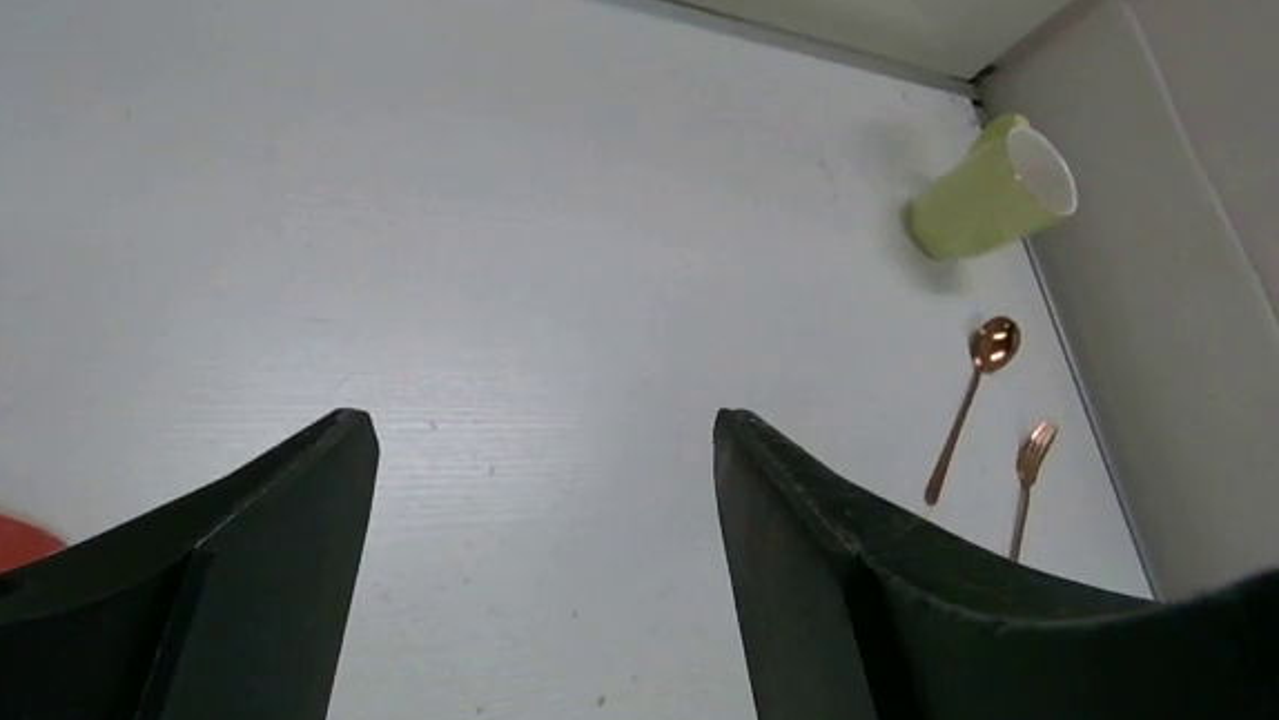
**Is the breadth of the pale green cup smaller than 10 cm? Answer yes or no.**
yes

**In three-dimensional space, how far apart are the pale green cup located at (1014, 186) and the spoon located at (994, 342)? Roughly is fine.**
14 cm

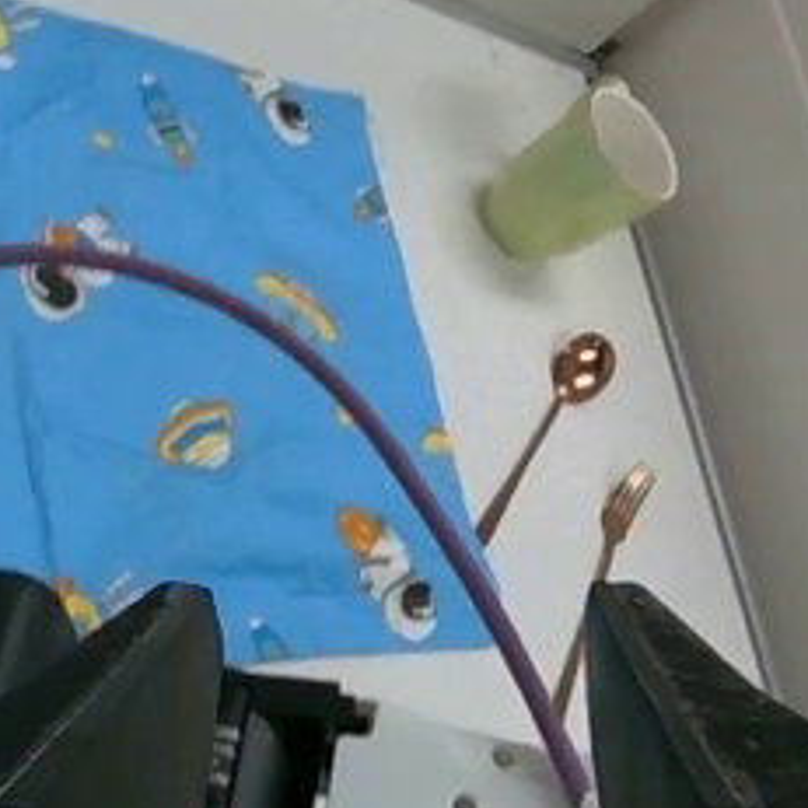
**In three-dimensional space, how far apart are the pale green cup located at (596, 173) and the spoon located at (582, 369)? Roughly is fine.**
13 cm

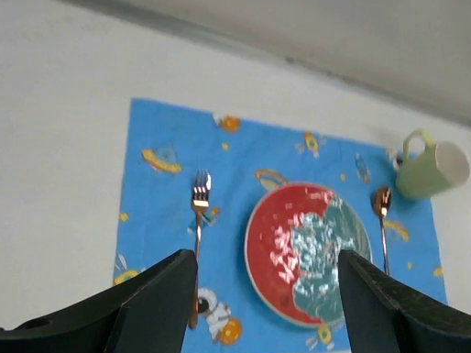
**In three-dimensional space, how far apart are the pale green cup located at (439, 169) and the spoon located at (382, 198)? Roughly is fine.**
10 cm

